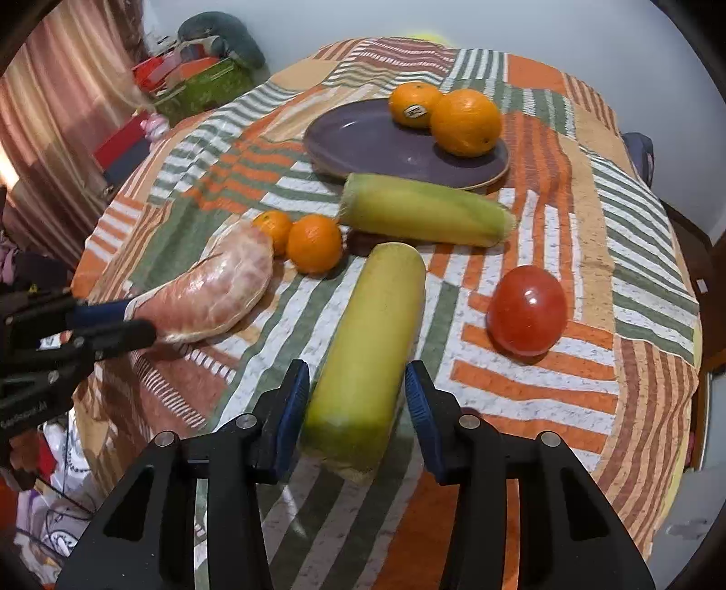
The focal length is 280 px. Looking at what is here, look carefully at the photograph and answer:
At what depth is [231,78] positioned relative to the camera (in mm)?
1060

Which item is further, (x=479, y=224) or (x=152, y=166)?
(x=152, y=166)

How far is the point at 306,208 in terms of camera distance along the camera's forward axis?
0.692ft

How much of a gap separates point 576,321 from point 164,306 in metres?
0.250

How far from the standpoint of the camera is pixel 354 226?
161 mm

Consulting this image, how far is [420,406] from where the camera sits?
0.295 feet

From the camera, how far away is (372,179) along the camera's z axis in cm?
14.9

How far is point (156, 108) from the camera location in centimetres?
100.6

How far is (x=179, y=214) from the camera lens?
0.709 ft

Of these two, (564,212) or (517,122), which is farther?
(517,122)

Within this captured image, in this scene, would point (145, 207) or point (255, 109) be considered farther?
point (255, 109)

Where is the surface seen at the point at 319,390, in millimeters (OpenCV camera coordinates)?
(-14, 35, 106)

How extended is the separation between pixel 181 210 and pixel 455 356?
0.259 meters

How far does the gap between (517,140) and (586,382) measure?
0.250m

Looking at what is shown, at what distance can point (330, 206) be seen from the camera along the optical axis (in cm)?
20.7

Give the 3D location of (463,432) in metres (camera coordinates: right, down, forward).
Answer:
(0.031, 0.038, 0.070)

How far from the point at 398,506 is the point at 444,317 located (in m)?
0.104
